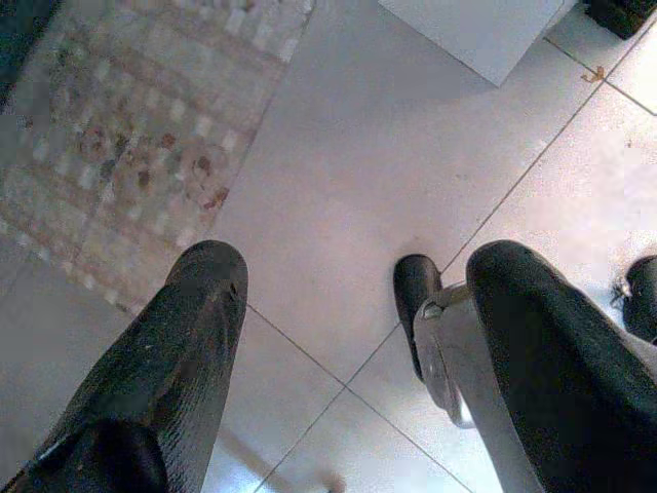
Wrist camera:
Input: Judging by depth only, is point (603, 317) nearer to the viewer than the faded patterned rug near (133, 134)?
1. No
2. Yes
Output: 2.
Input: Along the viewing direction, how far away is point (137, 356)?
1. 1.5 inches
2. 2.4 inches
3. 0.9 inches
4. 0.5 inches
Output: 2.
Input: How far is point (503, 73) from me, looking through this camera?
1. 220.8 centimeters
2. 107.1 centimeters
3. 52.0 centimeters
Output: 3.
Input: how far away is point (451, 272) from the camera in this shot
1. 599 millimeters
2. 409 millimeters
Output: 1.
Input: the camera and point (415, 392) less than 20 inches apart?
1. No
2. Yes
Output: 1.
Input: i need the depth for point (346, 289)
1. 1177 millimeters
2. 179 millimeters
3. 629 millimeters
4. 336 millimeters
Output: 3.
